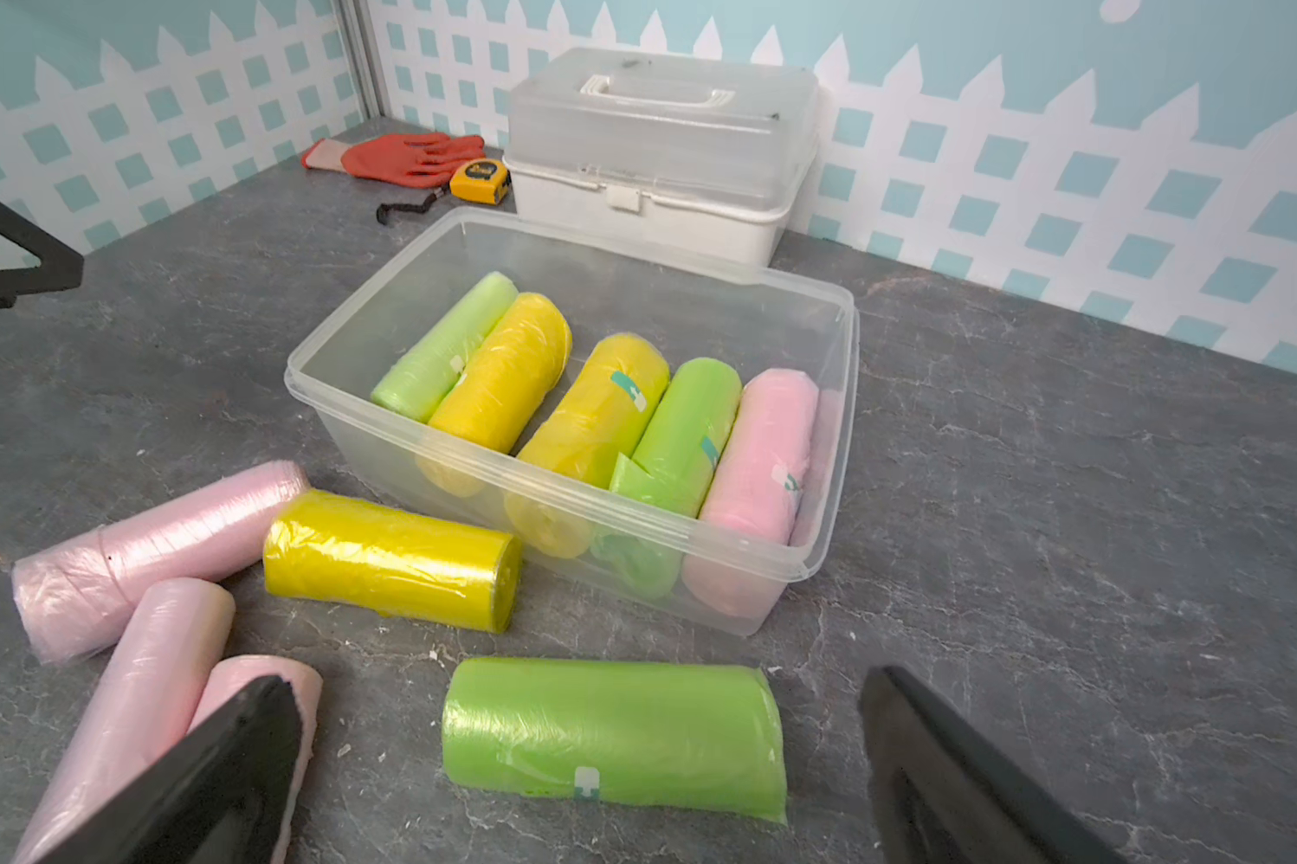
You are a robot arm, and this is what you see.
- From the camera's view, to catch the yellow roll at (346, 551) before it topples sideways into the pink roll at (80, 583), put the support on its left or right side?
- left
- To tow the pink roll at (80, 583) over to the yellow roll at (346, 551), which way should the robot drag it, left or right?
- right
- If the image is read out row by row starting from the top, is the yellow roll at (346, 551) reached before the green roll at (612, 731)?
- yes
